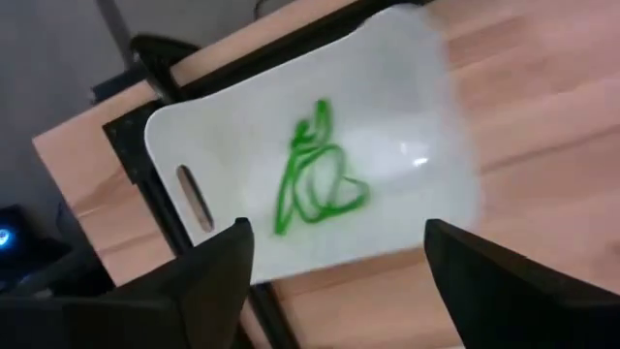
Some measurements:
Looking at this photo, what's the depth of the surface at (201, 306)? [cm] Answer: 6.7
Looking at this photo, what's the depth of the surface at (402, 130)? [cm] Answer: 26.1
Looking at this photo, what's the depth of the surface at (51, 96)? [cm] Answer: 139.5
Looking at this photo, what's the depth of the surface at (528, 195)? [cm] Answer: 25.7
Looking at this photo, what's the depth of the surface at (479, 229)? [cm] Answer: 27.3
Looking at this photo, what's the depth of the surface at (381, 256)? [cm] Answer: 29.9
